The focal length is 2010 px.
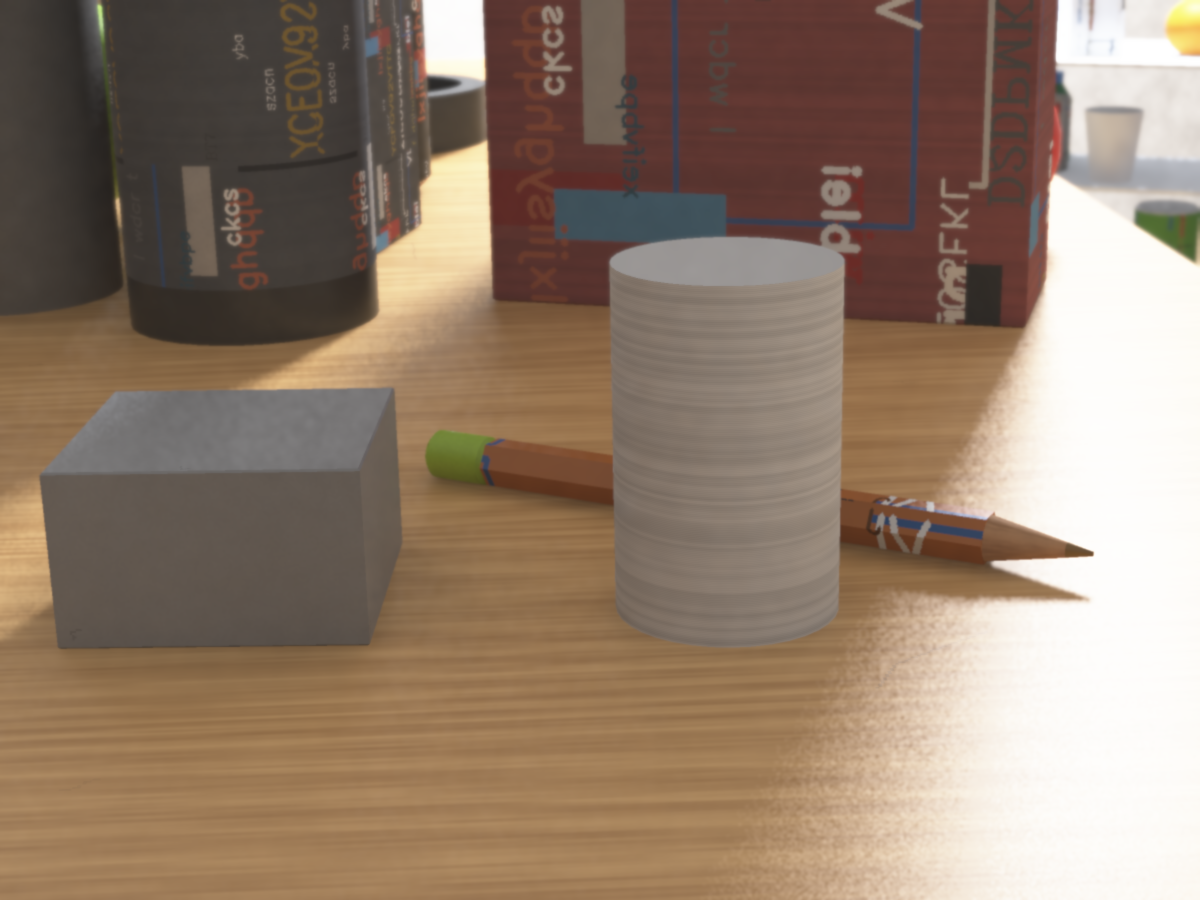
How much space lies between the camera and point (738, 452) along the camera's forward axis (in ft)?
1.052

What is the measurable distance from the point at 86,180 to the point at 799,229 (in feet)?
0.670

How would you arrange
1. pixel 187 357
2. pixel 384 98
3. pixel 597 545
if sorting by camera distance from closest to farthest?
1. pixel 597 545
2. pixel 187 357
3. pixel 384 98

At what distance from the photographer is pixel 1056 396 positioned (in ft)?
1.540

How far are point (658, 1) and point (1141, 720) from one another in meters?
0.290

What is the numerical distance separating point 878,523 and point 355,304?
0.716 ft

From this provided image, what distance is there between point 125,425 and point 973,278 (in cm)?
25.9

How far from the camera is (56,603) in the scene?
0.333 m

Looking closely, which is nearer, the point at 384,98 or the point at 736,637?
the point at 736,637

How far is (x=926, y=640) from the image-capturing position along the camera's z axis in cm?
33.2

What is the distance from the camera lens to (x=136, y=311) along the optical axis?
54.4 cm

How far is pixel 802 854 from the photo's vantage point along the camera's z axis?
264 mm

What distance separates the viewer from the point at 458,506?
402 mm

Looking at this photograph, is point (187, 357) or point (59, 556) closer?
point (59, 556)

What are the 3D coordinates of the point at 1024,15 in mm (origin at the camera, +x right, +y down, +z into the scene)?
(107, -110, 508)

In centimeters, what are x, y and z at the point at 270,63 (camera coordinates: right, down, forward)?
(-8.4, -9.8, 51.1)

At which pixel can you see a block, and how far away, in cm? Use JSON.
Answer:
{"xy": [225, 519], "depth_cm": 32.8}

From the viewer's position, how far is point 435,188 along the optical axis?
75.4 centimetres
